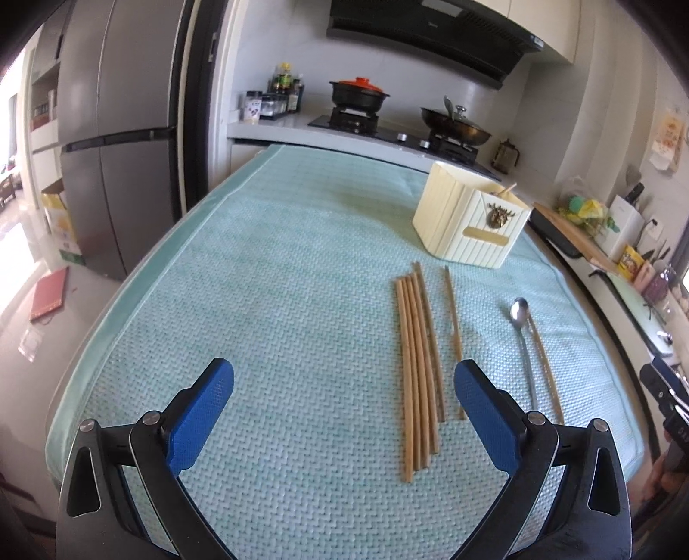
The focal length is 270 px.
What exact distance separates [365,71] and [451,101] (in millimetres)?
463

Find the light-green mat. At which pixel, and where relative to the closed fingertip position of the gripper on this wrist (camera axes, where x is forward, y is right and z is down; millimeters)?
[280, 280], offset (160, -69, -41)

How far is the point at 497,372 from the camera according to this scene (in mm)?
244

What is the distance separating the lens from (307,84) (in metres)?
1.023

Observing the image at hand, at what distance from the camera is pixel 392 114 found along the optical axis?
1.125 m

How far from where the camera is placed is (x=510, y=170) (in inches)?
43.22

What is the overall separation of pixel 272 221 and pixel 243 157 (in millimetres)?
554

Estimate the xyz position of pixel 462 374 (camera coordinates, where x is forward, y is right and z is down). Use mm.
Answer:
(101, 52, 38)

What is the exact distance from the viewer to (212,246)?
0.311 meters

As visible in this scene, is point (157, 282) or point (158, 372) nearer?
point (158, 372)

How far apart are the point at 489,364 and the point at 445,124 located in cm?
94.6

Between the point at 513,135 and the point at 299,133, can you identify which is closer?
the point at 299,133

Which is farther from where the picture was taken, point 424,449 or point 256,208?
point 256,208

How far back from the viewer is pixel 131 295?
221 mm

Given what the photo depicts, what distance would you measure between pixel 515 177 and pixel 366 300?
128.1 centimetres

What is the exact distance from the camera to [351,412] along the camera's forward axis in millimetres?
192

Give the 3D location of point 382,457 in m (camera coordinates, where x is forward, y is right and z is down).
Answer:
(0.166, 0.030, 0.127)

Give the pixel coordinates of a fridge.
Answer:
(116,141)

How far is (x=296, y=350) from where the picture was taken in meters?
0.229
